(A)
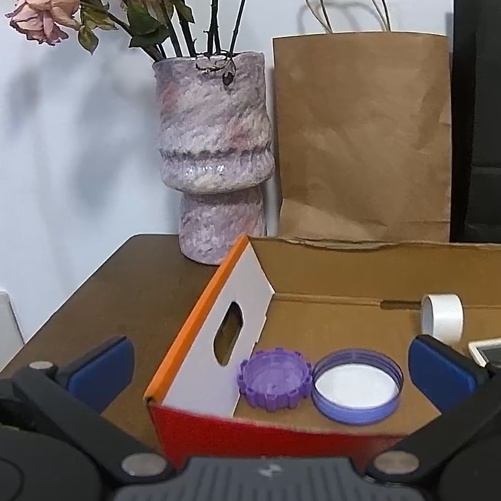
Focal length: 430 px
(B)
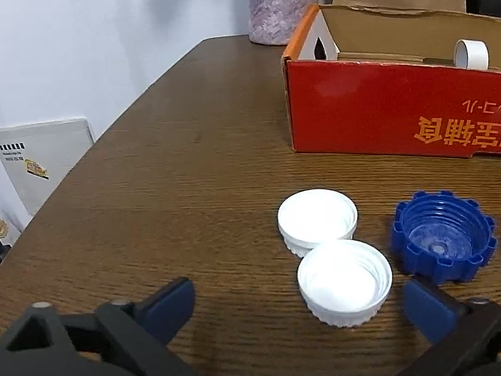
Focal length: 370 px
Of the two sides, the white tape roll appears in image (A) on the right.
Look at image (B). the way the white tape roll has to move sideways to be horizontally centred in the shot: left.
